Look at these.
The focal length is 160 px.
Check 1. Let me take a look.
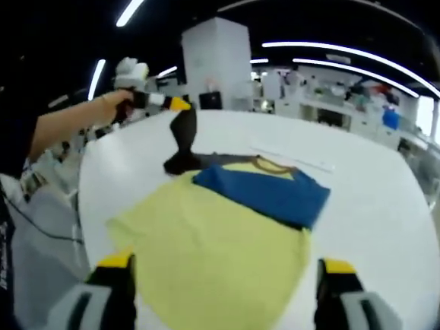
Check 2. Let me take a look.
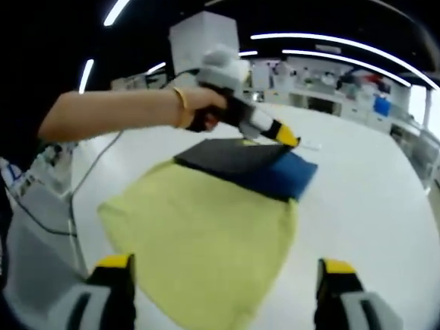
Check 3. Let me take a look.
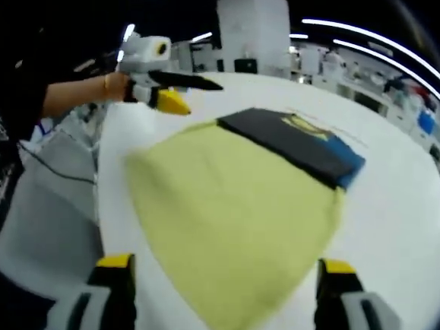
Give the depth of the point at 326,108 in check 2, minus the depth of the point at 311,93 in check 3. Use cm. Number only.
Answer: 190.7
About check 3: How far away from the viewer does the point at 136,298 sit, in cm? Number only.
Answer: 10.5
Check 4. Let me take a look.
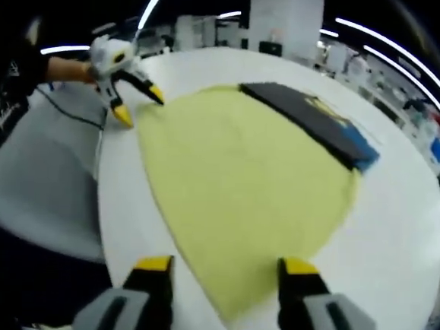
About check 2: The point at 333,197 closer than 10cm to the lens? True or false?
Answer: false
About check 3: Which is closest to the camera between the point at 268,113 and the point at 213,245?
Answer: point at 213,245
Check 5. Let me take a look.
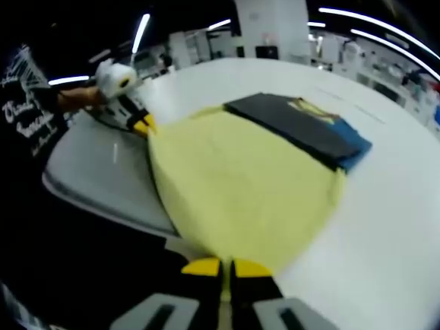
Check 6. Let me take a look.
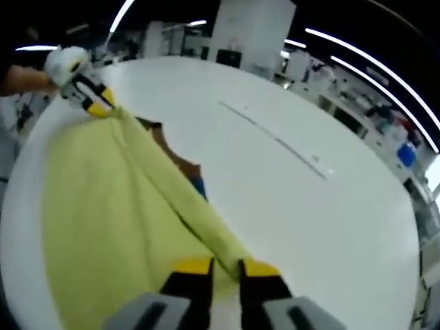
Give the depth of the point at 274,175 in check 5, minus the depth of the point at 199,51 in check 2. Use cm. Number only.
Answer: -222.5
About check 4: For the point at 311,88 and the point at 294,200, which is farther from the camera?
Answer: point at 311,88
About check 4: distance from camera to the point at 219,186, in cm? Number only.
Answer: 15.8
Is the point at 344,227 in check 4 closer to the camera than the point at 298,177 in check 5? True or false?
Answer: true
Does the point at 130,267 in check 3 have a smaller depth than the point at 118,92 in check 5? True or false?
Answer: true
